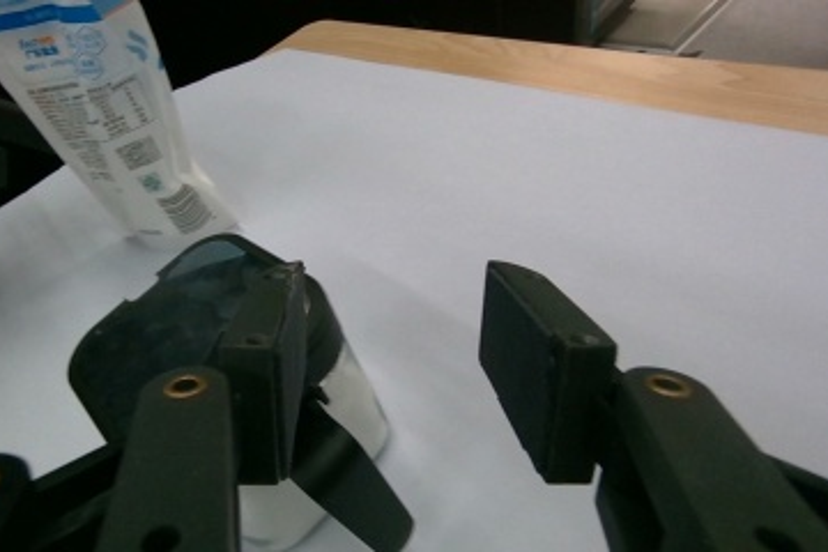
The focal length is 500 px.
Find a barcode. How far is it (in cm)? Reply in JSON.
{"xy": [189, 212], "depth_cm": 31.7}
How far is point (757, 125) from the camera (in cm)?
26.1
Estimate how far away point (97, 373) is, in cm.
15.8
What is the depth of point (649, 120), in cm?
28.8
